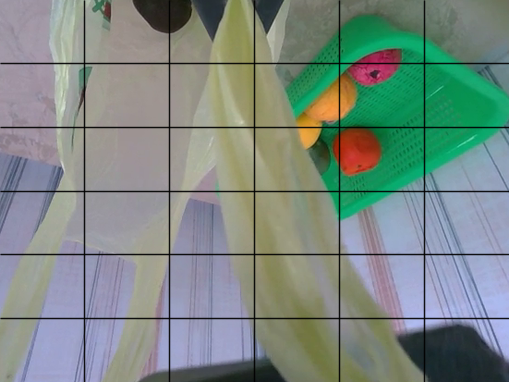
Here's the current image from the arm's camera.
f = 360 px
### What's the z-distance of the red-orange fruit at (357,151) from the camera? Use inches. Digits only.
21.9

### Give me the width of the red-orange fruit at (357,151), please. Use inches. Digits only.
2.8

